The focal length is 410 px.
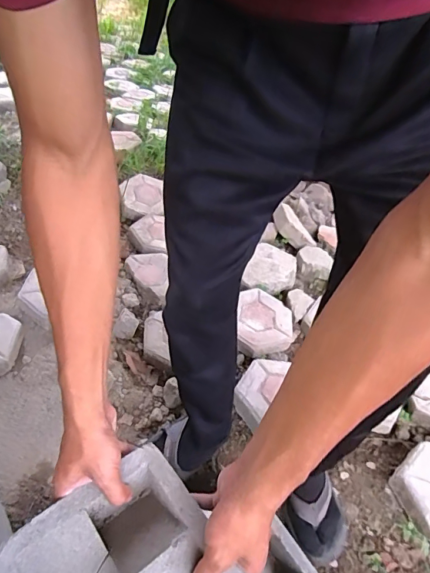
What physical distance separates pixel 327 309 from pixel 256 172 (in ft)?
0.680

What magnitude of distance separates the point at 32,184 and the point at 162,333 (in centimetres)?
79.0

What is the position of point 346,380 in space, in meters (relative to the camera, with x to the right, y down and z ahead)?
(0.093, 0.068, 0.317)

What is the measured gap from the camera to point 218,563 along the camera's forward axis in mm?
368

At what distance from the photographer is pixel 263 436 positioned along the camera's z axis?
1.211 feet

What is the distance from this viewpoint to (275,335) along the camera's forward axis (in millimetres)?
1164

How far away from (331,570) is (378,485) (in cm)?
21.4

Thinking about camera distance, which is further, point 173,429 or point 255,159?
point 173,429

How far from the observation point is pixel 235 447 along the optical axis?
3.062 ft

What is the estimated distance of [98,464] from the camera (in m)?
0.398

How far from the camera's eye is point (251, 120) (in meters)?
0.463

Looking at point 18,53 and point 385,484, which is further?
point 385,484

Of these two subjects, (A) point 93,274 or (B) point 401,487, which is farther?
(B) point 401,487

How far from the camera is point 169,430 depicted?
875mm

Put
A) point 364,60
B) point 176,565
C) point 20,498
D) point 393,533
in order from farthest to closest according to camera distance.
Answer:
point 393,533 > point 20,498 > point 364,60 > point 176,565

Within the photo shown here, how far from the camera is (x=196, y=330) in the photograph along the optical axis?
0.589 meters

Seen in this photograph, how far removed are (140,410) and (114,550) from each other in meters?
0.546

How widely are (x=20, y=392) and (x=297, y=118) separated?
83.3cm

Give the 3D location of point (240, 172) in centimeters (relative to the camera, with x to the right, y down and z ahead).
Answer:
(2.5, -13.4, 48.2)

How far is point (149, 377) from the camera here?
1.020 m

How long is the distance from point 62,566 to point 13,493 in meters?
0.470

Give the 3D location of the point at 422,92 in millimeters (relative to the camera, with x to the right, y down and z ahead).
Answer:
(198, -191, 431)

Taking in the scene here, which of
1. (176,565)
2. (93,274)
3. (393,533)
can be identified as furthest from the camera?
(393,533)
